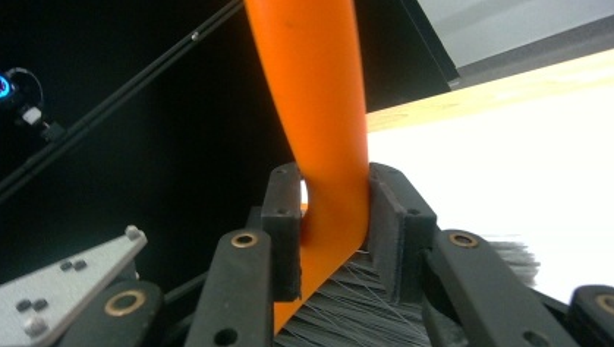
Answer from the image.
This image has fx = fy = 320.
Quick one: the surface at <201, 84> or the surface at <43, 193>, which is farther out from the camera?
The surface at <201, 84>
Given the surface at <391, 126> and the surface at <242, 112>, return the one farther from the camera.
The surface at <242, 112>
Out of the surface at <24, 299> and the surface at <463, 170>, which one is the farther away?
The surface at <463, 170>
